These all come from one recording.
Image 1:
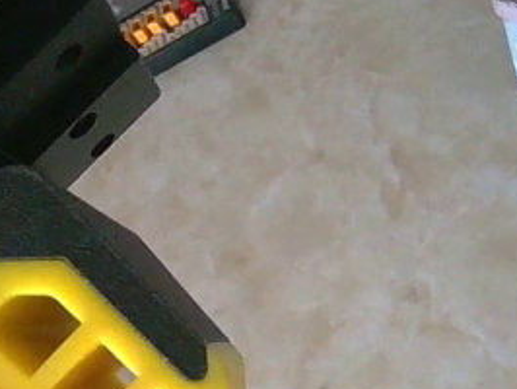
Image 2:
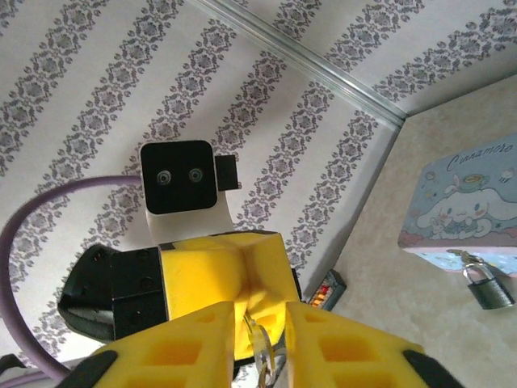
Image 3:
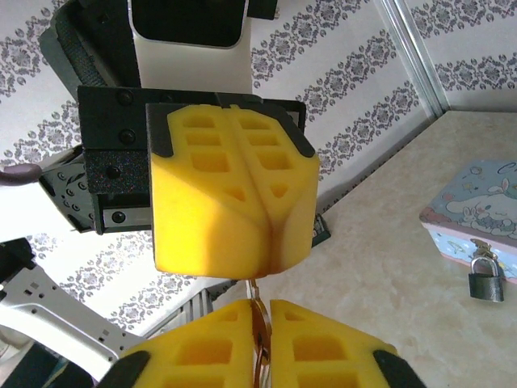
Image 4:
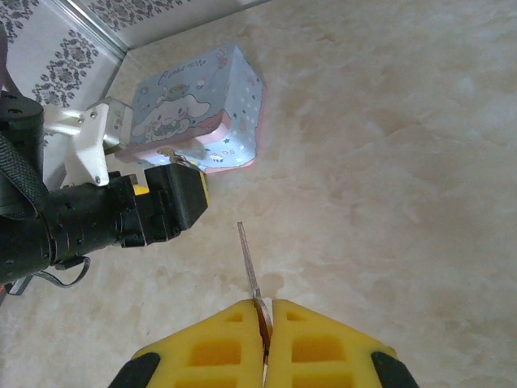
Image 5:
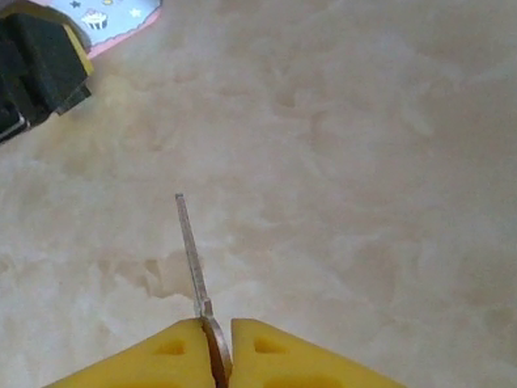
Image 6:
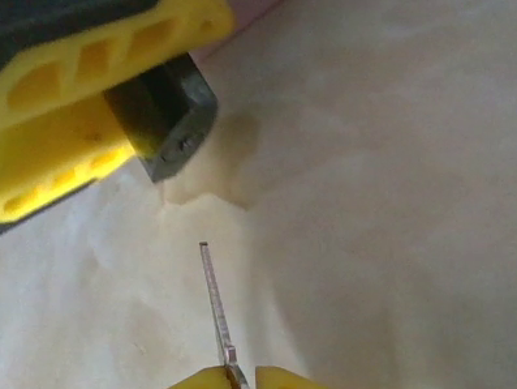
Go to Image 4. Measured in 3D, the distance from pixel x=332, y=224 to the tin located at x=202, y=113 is 7 inches.
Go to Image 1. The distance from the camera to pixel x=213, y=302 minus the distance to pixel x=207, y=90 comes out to -5 inches.
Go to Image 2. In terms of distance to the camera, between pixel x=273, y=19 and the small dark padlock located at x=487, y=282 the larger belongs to pixel x=273, y=19.
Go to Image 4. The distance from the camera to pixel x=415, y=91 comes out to 12 inches.
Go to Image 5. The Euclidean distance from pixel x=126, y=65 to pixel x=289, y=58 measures 5 inches.
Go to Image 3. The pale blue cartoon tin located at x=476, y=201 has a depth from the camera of 15 inches.
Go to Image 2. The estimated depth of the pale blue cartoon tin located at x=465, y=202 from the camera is 13 inches.
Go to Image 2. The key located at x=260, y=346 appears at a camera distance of 4 inches.
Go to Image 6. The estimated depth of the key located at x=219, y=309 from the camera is 5 inches.
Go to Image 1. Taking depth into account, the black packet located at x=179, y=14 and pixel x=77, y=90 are 19 inches apart.
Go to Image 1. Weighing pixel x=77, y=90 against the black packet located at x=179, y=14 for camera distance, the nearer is pixel x=77, y=90.
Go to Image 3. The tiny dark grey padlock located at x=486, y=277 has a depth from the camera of 14 inches.
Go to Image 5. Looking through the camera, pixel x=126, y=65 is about 13 inches away.
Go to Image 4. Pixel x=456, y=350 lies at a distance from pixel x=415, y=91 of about 9 inches.
